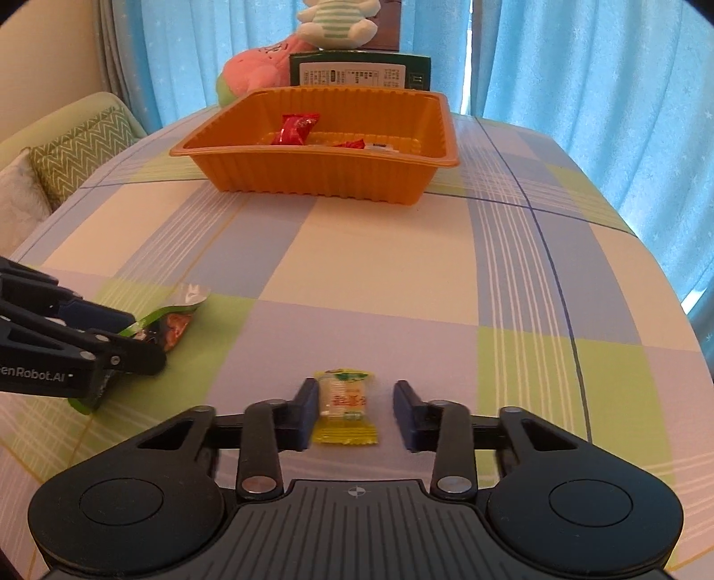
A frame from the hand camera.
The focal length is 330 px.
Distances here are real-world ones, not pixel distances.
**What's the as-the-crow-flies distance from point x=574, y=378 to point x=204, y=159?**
Roughly 13.9 in in a straight line.

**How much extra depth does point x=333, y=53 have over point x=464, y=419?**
Roughly 11.1 in farther from the camera.

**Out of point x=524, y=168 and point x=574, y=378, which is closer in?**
Point x=574, y=378 is the nearer one.

